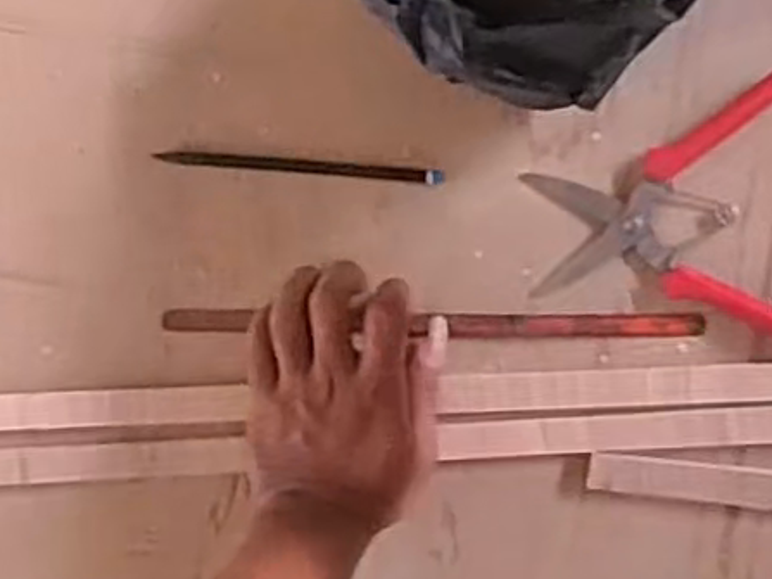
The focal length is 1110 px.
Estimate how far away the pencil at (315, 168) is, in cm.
66.2
